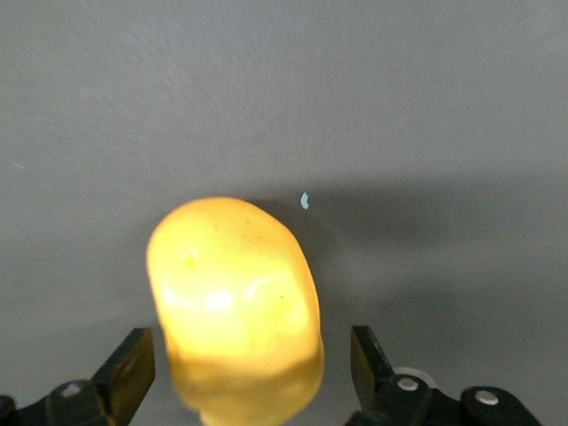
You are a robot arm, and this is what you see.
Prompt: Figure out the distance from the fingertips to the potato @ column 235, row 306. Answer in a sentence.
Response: The potato @ column 235, row 306 sits 49 millimetres from the gripper's fingertips.

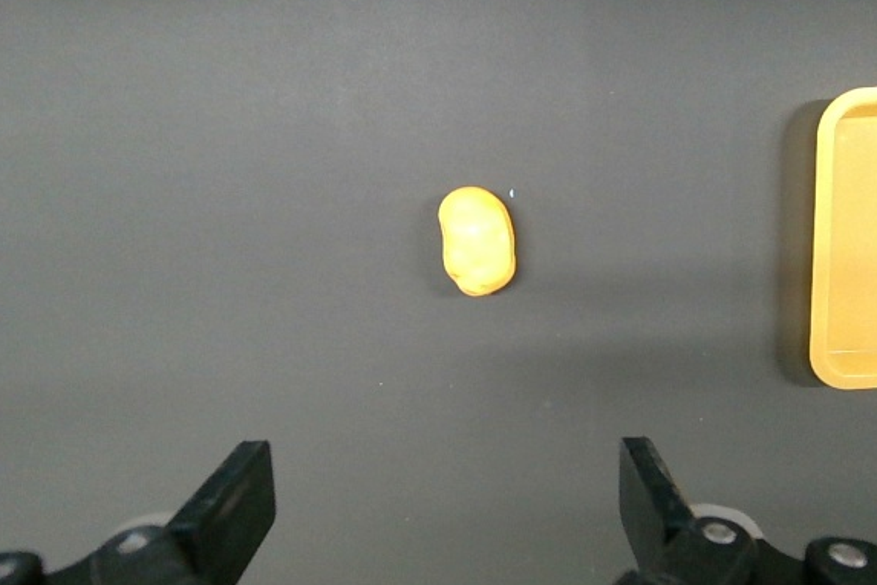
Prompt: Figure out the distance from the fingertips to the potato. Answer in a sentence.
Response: The potato sits 337 millimetres from the gripper's fingertips.

